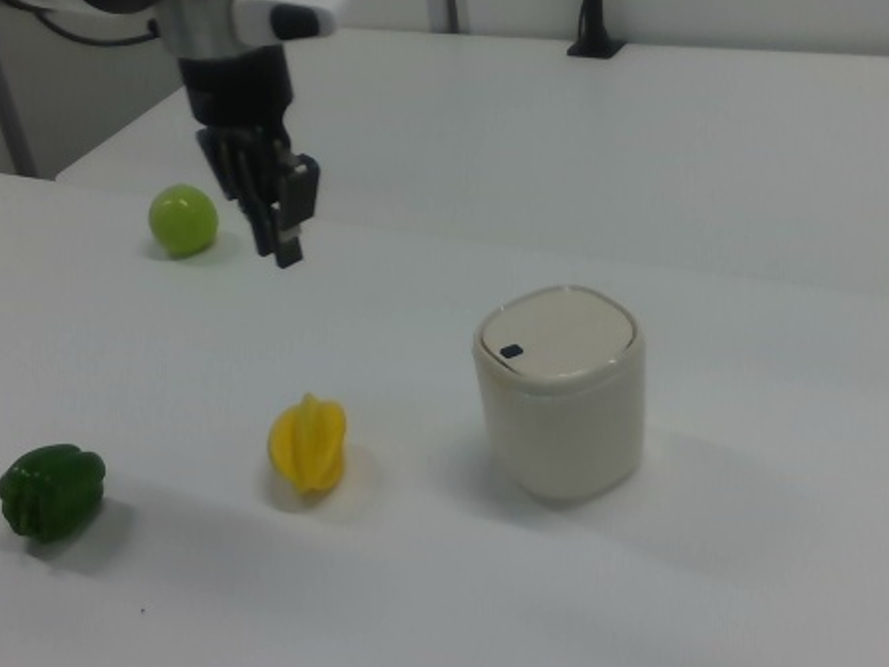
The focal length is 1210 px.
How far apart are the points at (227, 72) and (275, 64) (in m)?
0.036
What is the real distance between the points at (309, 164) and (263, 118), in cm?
4.5
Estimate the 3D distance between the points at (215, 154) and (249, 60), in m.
0.120
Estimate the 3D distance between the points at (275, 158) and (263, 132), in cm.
2.0
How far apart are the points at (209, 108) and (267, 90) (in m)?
0.042
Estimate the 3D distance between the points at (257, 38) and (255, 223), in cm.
17.3
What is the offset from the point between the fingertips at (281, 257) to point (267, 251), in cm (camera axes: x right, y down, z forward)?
-1.2, -0.5, 0.6
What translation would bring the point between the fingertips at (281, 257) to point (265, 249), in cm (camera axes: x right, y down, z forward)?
-1.3, -0.6, 0.5
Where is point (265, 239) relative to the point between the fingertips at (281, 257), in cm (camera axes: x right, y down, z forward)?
-1.3, -1.4, 0.1
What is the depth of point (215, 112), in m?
0.839
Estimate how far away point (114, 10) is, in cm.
72.3
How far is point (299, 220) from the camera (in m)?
0.888
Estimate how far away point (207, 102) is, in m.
0.838
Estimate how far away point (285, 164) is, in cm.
85.4
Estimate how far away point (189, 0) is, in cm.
78.8
